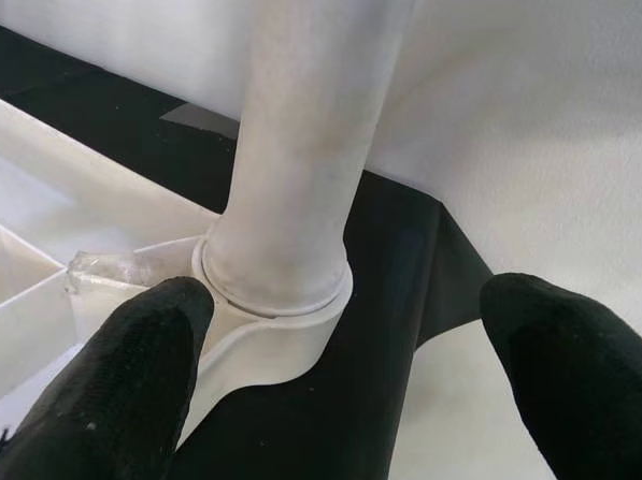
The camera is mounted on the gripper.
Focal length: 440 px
point-to-point distance the spot at x=537, y=255–the spot at x=470, y=92 (metres):
0.146
depth of the spot at x=635, y=166 (metres):
0.307
depth of the spot at x=537, y=255 (metres):
0.366
measured depth of the spot at x=633, y=90 (metres):
0.286
